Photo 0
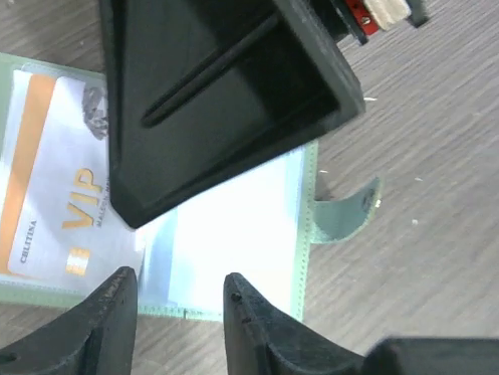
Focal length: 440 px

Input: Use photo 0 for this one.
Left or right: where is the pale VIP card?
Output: left
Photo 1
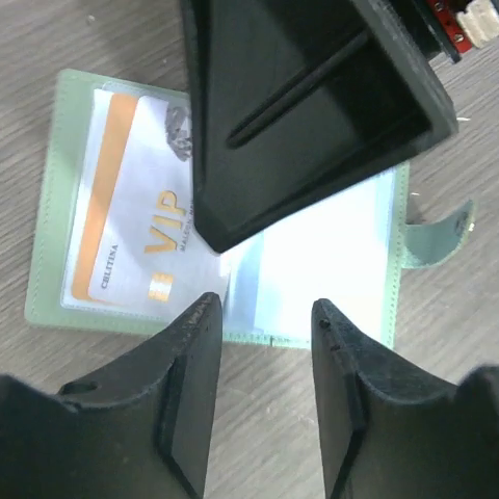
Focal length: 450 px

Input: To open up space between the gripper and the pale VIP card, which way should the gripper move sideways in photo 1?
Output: right
